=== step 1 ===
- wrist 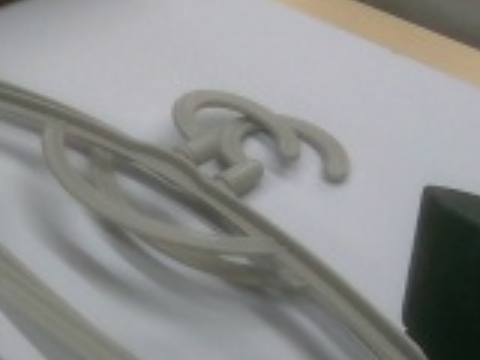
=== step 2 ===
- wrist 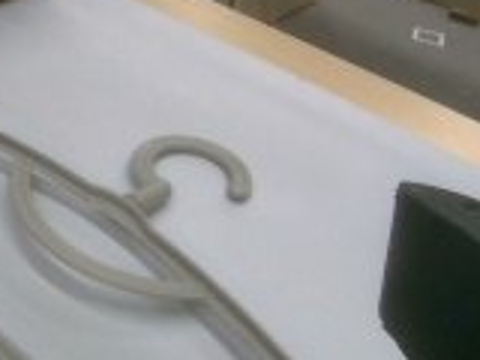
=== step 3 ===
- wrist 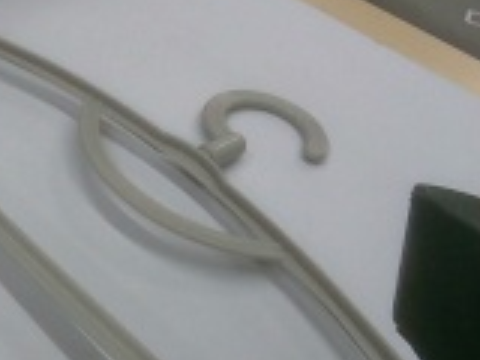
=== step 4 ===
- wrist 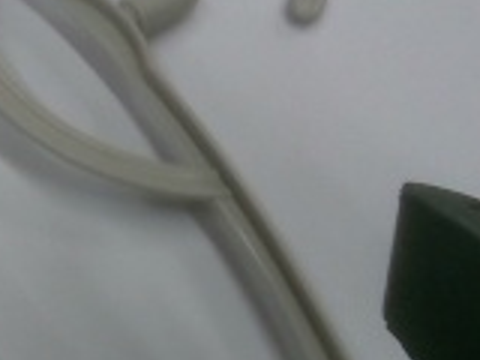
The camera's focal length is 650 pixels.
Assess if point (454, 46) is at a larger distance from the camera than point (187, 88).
yes
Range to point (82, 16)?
7.4 inches
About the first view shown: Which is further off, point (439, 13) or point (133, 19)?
point (439, 13)
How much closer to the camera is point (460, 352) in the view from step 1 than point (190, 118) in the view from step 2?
11.7 inches
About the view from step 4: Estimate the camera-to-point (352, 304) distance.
7.1 inches
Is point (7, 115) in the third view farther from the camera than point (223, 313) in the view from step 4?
yes
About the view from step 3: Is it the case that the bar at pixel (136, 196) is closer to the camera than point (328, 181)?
yes
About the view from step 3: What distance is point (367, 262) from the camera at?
11.5 inches
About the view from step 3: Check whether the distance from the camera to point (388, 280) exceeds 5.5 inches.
yes
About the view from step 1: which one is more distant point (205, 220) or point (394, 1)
point (394, 1)
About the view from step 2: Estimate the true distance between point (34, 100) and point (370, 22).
82.6 inches
